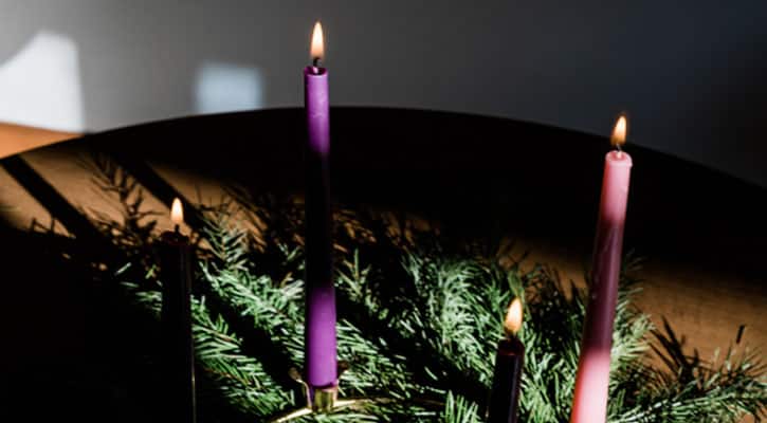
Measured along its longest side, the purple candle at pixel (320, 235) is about 280 millimetres.
